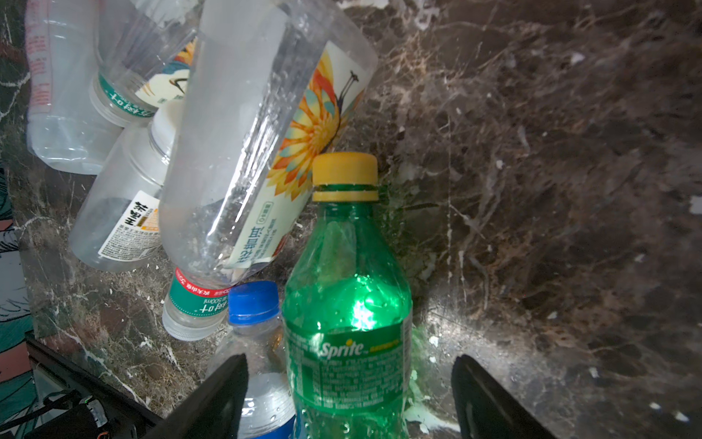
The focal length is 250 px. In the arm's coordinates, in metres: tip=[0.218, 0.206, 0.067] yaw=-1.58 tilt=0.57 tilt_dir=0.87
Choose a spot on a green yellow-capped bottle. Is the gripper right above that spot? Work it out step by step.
Green yellow-capped bottle: at (347, 305)
Where the gripper would land: (349, 366)
Error right in the picture ≈ -0.003 m
Error up in the picture ≈ 0.021 m
Picture right, in the arm's axes = (cos(yaw), sin(yaw)) = (cos(-1.58), sin(-1.58)) = (-0.009, -1.000)
Picture up, in the arm's axes = (-sin(yaw), cos(yaw)) = (1.000, -0.009)
Move = error right · picture right + error up · picture up = -0.003 · (-0.009, -1.000) + 0.021 · (1.000, -0.009) = (0.021, 0.003) m
Target = tip + move = (0.218, 0.206) + (0.021, 0.003) = (0.239, 0.209) m
Distance to move = √(0.021² + 0.003²) = 0.021 m
Lined up (within 0.02 m)? 0.021 ≥ 0.02, so no
